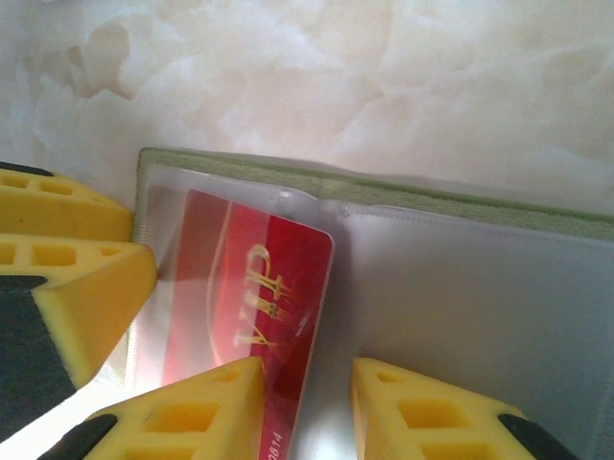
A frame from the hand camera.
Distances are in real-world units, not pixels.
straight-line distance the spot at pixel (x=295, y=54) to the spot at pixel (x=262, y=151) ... 1.1 inches.
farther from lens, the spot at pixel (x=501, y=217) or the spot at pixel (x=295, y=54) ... The spot at pixel (x=295, y=54).
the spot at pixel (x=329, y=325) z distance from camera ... 4.0 inches.
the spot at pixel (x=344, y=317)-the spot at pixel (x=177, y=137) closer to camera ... The spot at pixel (x=344, y=317).
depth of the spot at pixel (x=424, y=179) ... 3.4 inches.
